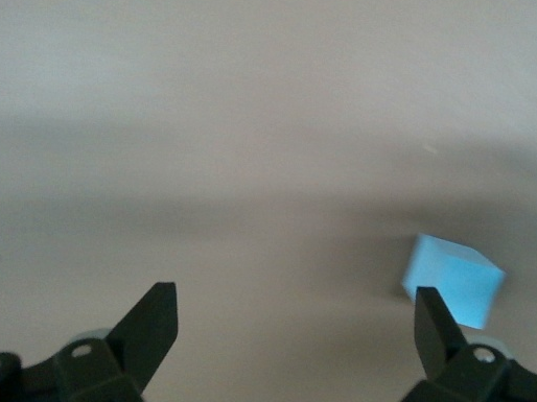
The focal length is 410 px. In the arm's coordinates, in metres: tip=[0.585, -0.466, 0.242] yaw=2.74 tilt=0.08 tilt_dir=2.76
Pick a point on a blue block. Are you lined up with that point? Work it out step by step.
Blue block: at (468, 281)
Going straight down, the gripper lands at: (292, 198)
Offset right in the image: about 0.147 m
Offset up in the image: about -0.062 m
Image right, in the arm's axes = (cos(yaw), sin(yaw)) = (cos(2.74), sin(2.74)) = (-0.920, 0.391)
Image up, in the arm's axes = (-sin(yaw), cos(yaw)) = (-0.391, -0.920)
Move = offset right * image right + offset up * image up = 0.147 * (-0.920, 0.391) + (-0.062) * (-0.391, -0.920) = (-0.111, 0.115) m
Target = tip + move = (0.585, -0.466) + (-0.111, 0.115) = (0.474, -0.351) m
Length of the move = sqrt((-0.111)^2 + 0.115^2) = 0.160 m
Lined up (within 0.02 m)? 0.160 >= 0.02, so no
